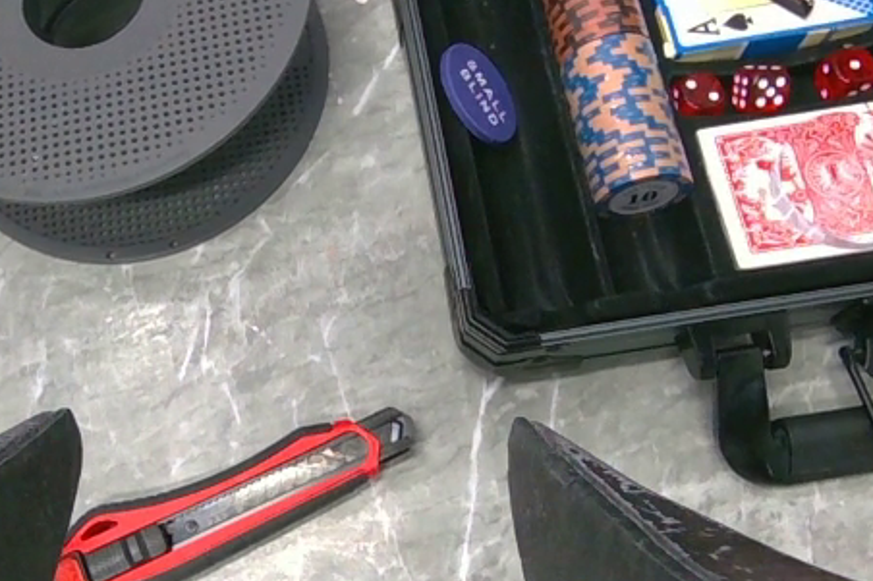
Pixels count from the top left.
Which side of the fingers is the red box cutter at [232, 502] on, and how far over? Answer in cm. Roughly is fine.
3 cm to the left.
How far must you still advance to be level with the red box cutter at [232, 502]? Answer in cm. Roughly is fine.
~8 cm.
